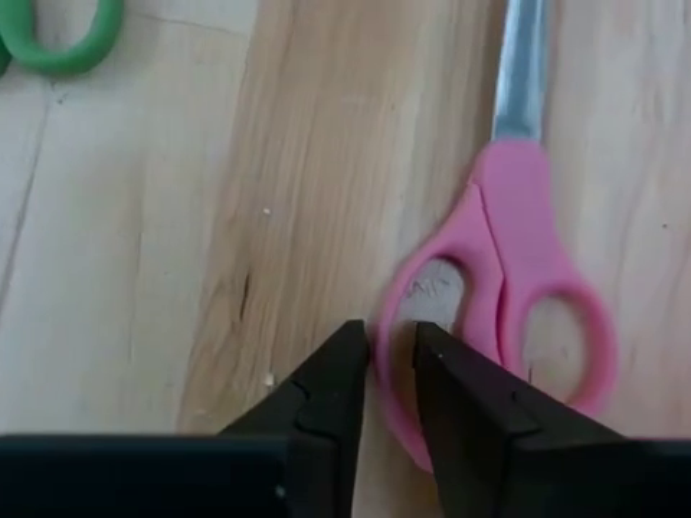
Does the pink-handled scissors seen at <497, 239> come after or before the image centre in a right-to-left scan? Before.
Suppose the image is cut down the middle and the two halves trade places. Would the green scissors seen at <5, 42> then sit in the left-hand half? No.
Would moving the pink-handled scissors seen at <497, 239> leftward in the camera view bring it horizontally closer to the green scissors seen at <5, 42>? Yes.
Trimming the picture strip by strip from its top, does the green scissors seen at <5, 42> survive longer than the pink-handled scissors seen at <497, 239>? No.
